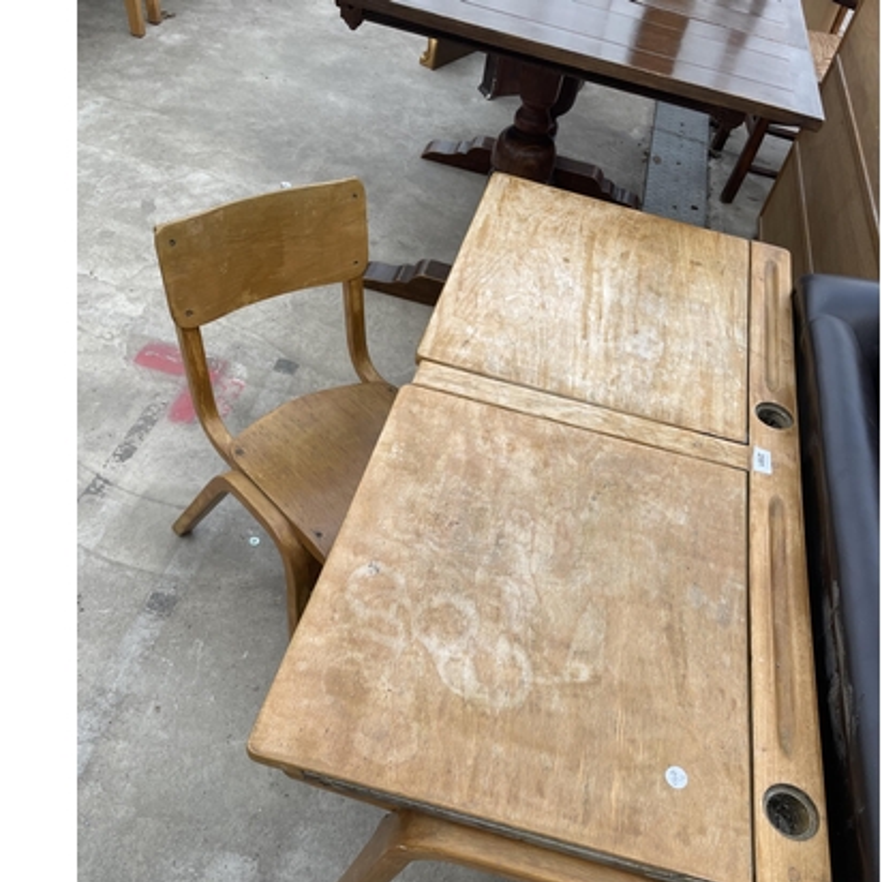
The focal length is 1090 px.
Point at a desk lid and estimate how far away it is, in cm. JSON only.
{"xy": [534, 641], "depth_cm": 103.6}
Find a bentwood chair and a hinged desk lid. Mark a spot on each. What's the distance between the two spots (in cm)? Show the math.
Bentwood chair: at (309, 427), depth ≈ 151.5 cm
Hinged desk lid: at (598, 307), depth ≈ 139.7 cm
Gap in the image plane ≈ 41.4 cm
Depth gap = 151.5 − 139.7 = 11.8 cm
Distance = √(gap in the image plane² + depth gap²) = √(41.4² + 11.8²) = 43.0 cm
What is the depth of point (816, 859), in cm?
96.0
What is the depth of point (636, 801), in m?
0.962
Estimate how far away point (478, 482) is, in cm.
114.7
